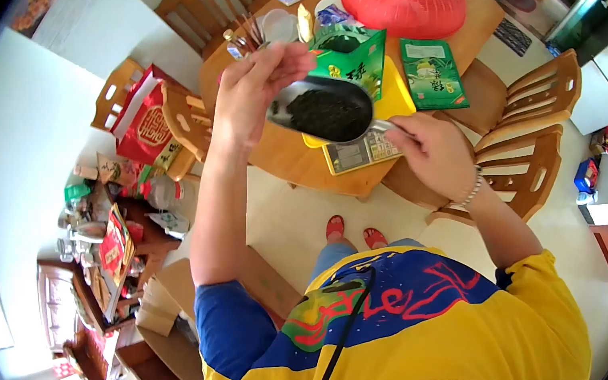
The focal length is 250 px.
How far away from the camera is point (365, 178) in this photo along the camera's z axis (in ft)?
2.176

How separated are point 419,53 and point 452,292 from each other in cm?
74.3

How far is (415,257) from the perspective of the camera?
365mm

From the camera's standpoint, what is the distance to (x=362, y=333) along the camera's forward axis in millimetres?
219

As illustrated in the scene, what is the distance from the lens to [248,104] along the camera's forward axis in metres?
0.218

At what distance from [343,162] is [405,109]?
0.718 feet

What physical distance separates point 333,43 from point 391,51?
424mm

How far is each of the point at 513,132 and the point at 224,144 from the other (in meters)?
0.985

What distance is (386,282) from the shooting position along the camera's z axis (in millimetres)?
323

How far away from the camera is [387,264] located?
0.374 m

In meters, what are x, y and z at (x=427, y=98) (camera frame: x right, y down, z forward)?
(0.359, -0.281, 0.630)

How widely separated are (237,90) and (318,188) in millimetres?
505

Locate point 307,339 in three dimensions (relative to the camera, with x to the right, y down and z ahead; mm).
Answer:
(-1, 170, 242)

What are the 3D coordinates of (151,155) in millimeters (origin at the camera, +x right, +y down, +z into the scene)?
(-799, -188, 1091)

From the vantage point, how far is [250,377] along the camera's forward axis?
17.5 centimetres

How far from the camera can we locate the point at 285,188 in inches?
60.66

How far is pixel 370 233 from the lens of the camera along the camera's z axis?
4.332 ft
